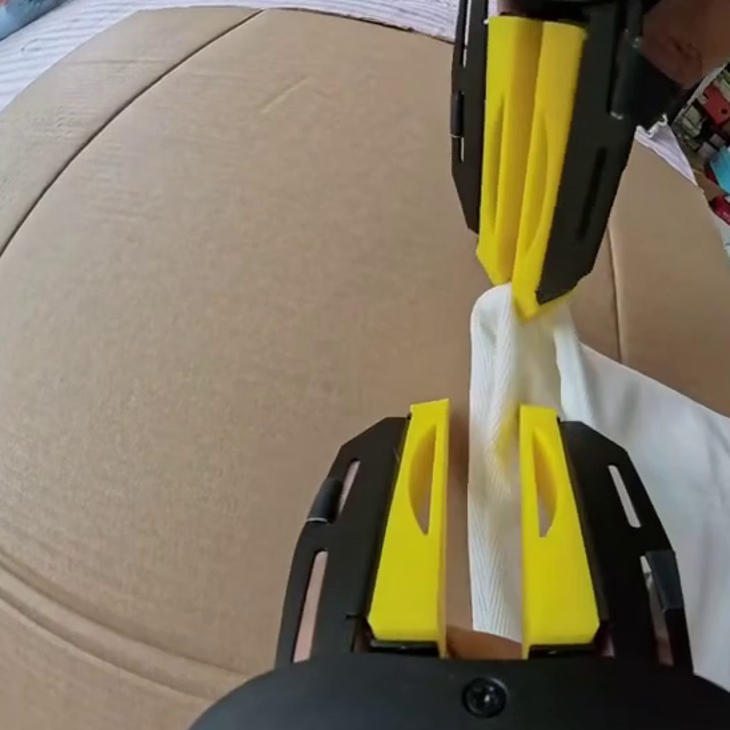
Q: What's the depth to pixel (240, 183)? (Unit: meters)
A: 0.333 m
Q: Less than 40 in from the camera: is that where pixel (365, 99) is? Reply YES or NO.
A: YES
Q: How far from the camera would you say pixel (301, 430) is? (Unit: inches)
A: 9.7 in
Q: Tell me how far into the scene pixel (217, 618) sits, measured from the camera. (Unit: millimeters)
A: 193 mm
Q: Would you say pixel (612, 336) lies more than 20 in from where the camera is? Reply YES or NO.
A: NO
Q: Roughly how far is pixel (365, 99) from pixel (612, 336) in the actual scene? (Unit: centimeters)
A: 41.1 cm
